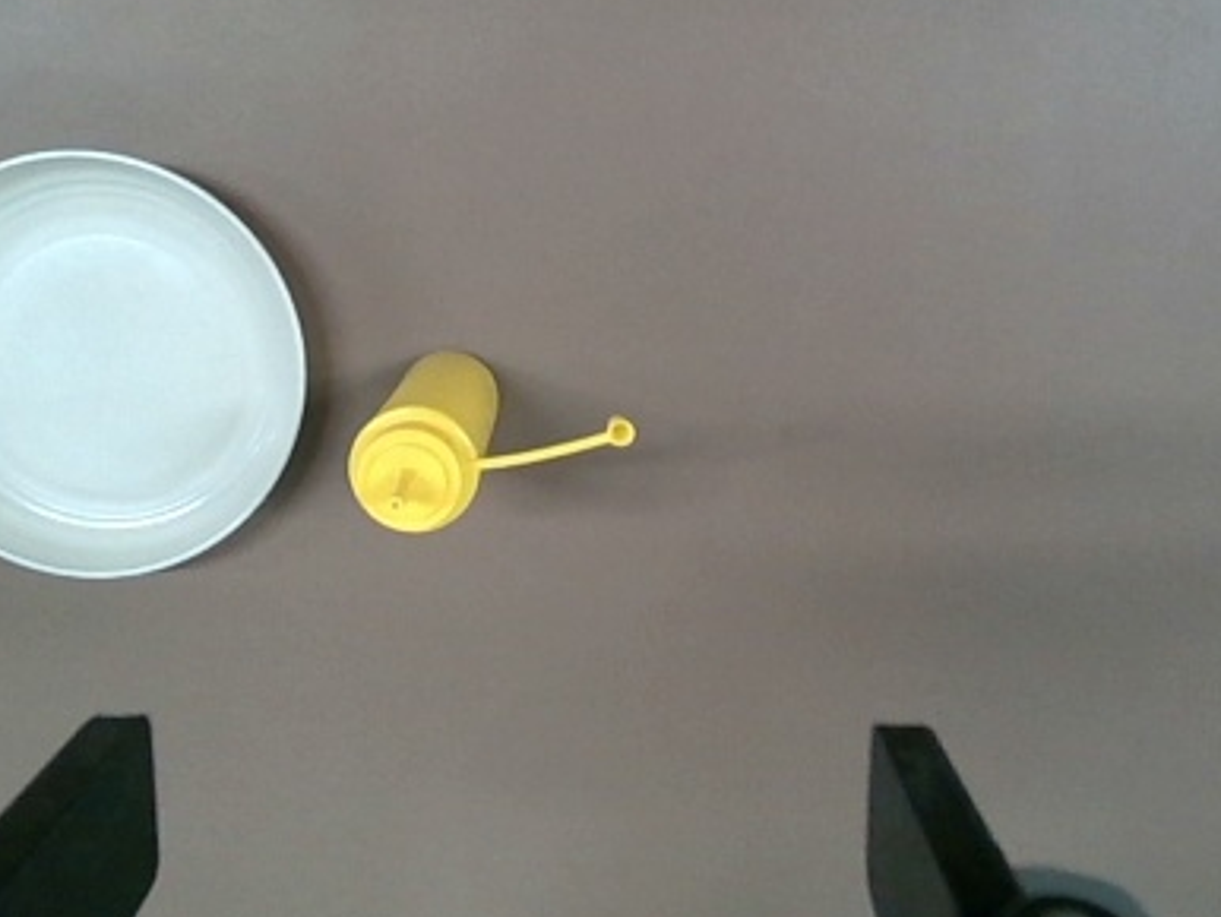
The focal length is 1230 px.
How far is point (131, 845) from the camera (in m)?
0.144
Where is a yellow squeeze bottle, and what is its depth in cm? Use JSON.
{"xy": [422, 460], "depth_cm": 43.8}
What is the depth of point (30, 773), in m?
0.607
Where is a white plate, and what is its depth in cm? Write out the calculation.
Position in the image: (83, 352)
Edge pixels: (86, 153), (86, 577)
Size in pixels = 577 - 153 = 424 px
Real size ≈ 19.7 cm
Depth = focal length × real size / size in pixels = 1230 × 19.7 / 424 = 57.1 cm
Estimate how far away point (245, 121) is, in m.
0.568
